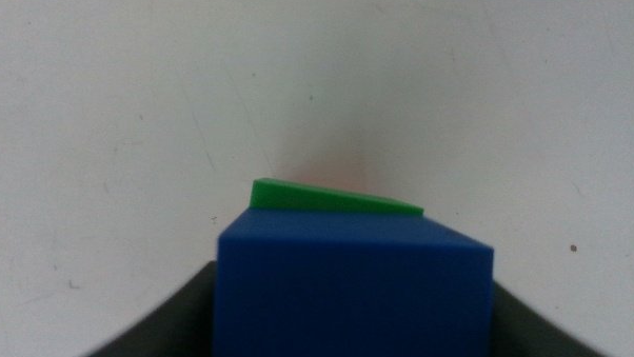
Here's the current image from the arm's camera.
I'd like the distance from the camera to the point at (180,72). 224 millimeters.
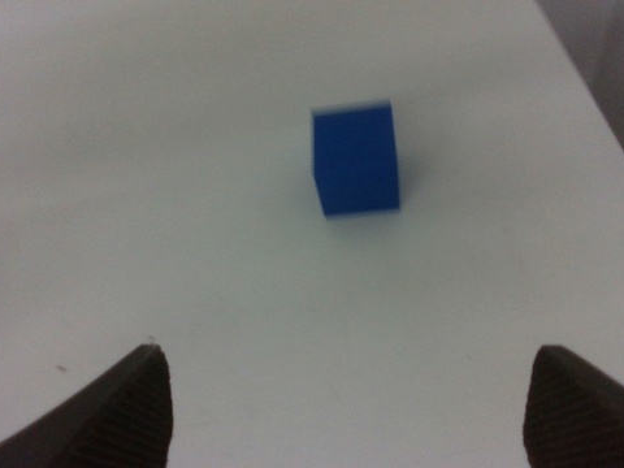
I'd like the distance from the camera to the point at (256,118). 441 millimeters.
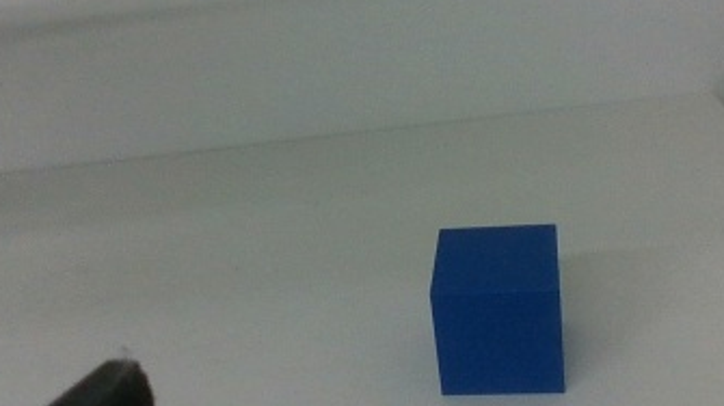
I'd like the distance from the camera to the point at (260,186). 596 millimeters.
